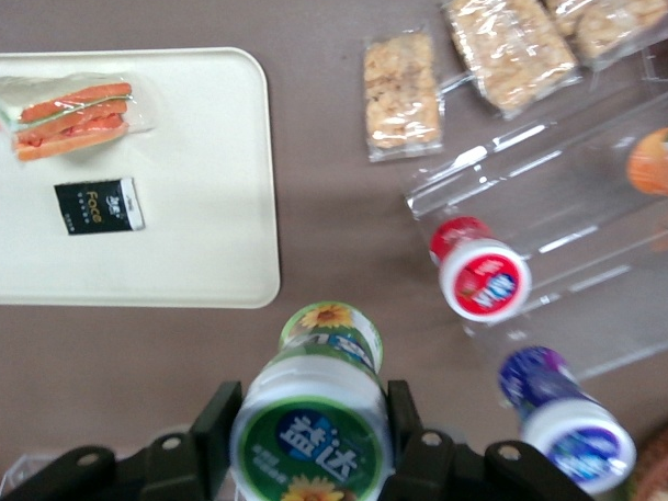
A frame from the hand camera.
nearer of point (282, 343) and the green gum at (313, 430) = the green gum at (313, 430)
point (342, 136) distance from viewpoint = 41.9cm
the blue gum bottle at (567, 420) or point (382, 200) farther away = point (382, 200)
